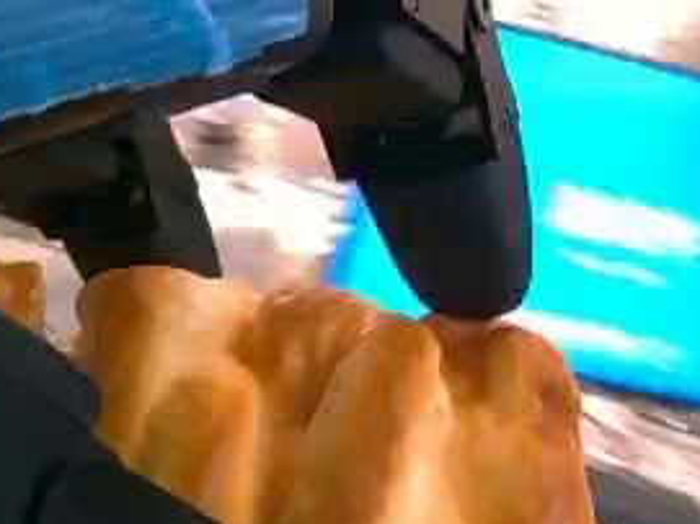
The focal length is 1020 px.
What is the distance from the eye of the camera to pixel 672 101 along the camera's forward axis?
1138 mm

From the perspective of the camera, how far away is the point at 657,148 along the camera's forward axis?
3.757 feet

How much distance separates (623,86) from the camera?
1134 mm

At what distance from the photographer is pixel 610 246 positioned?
3.808 feet
